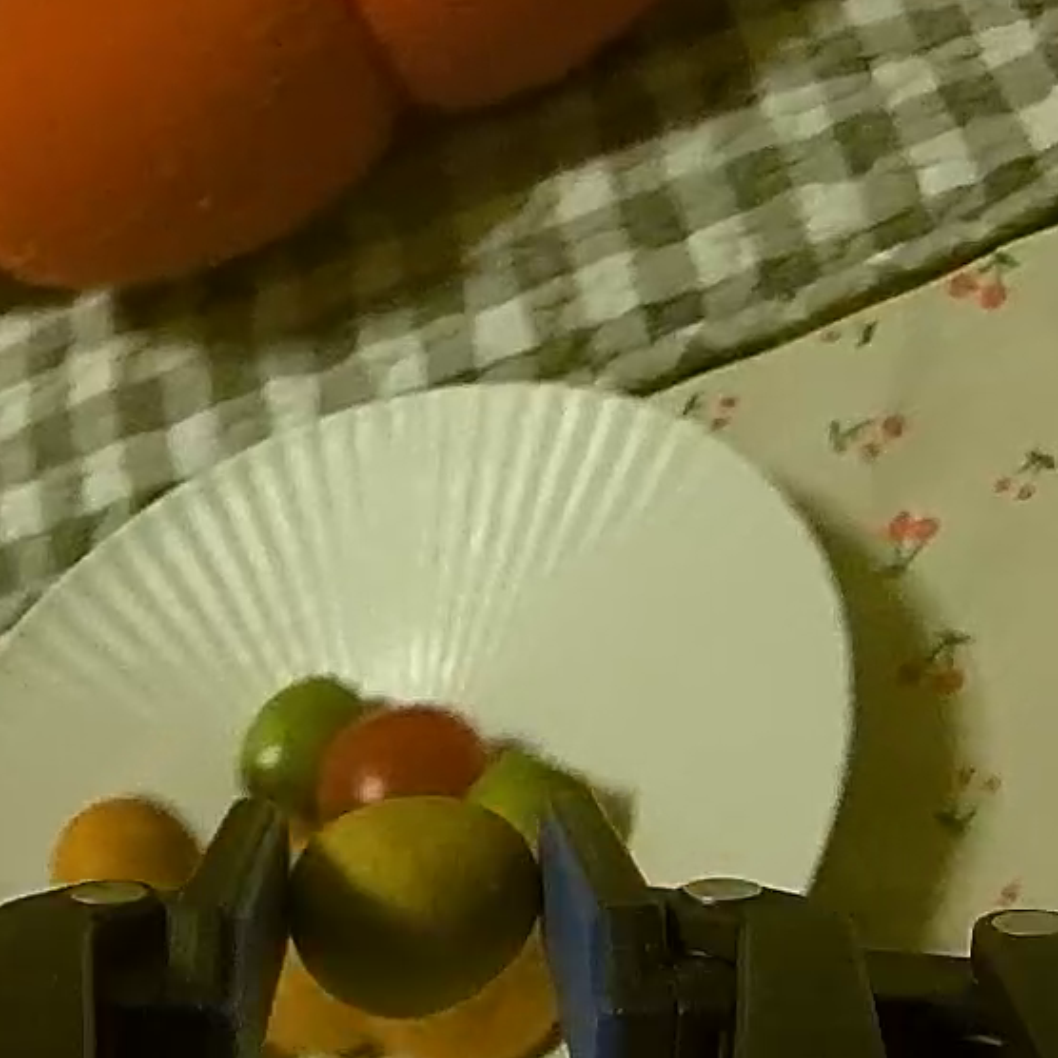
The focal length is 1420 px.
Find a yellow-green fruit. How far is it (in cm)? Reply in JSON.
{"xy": [410, 897], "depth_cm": 12.2}
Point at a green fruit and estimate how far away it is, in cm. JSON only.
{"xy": [303, 716], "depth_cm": 30.0}
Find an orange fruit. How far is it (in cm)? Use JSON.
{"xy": [124, 836], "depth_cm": 27.0}
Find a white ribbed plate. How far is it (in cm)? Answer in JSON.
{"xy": [579, 569], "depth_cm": 30.0}
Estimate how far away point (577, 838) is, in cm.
11.9
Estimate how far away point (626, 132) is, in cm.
37.7
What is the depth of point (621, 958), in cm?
9.9
